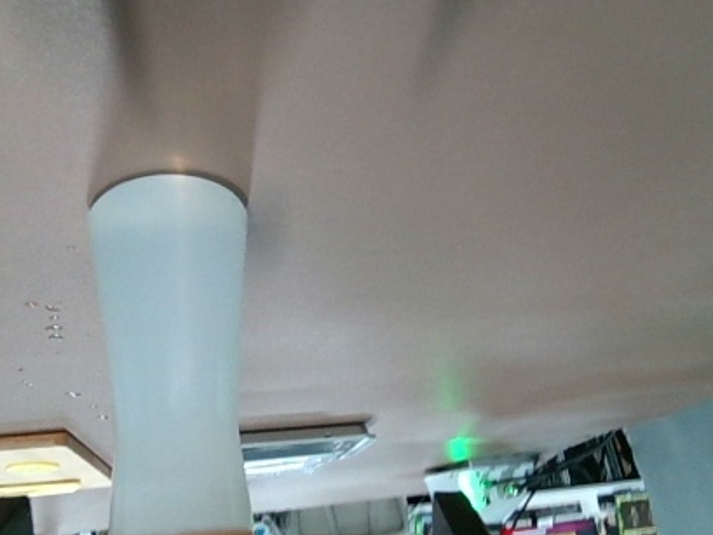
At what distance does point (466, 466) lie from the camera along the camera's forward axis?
1377mm

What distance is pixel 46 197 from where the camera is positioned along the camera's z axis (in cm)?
27.3

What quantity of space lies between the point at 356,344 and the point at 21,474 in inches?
20.14

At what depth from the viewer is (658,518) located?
2.149 meters

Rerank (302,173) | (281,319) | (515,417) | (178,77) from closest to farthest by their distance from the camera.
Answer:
(178,77)
(302,173)
(281,319)
(515,417)

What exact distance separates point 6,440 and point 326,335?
1.266 ft

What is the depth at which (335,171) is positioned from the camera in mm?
292

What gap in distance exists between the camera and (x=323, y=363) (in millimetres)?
575

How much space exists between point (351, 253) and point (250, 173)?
10.6 cm

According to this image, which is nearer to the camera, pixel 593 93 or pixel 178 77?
pixel 178 77

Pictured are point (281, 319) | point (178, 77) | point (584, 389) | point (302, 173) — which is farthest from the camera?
point (584, 389)

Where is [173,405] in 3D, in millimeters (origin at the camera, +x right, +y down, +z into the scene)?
(-68, 51, 244)

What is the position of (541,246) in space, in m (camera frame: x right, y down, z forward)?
(0.105, -0.012, 0.404)

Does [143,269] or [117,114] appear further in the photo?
[143,269]

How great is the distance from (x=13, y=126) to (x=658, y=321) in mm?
531

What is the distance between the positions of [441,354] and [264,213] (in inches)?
12.80

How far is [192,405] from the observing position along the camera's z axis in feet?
0.808

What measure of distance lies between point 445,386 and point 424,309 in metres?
0.263

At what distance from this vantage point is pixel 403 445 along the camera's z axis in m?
1.079

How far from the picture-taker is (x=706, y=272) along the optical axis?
49.2 centimetres

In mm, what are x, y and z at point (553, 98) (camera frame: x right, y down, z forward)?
(75, -65, 268)

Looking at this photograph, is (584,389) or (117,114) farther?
(584,389)

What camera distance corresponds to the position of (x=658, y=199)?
369 millimetres
